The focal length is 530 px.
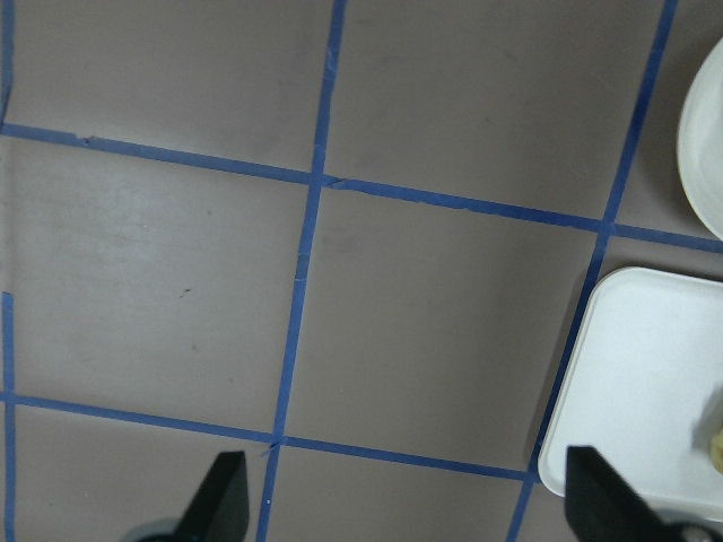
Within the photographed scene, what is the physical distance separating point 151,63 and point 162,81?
1.4cm

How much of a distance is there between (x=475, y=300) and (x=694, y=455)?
25.7cm

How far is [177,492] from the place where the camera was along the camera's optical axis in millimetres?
502

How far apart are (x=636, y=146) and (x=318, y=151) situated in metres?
0.25

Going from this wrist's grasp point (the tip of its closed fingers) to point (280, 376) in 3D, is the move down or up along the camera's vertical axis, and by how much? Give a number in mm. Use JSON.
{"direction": "down", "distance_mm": 36}

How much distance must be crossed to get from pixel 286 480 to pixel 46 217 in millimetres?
313

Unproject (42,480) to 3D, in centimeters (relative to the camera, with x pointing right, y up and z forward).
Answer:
(-30.8, -20.1, 50.0)

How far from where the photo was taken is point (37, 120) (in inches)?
16.10

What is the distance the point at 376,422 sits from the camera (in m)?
0.48

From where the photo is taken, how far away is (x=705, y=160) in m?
0.41

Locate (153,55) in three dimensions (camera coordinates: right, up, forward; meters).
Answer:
(-0.159, 0.162, 0.395)

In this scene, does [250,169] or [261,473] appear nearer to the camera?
[250,169]

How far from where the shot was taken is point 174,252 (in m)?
0.44

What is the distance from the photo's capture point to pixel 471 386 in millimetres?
467

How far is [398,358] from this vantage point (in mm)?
461

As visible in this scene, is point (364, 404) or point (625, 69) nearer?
point (625, 69)

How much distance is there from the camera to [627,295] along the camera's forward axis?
439 mm

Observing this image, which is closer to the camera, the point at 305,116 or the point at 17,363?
the point at 305,116

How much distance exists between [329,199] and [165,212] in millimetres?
134

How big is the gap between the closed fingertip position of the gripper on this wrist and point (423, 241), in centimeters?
28.6

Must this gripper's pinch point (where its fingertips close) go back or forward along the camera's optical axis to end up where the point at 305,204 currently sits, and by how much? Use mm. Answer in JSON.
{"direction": "forward", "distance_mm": 265}

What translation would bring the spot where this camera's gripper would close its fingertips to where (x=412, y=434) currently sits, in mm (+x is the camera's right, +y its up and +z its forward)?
(33, -92, 321)

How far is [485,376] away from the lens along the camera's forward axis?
0.47 m

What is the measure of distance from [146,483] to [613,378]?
1.450 ft

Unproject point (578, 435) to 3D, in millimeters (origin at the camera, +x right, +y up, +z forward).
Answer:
(195, -149, 477)
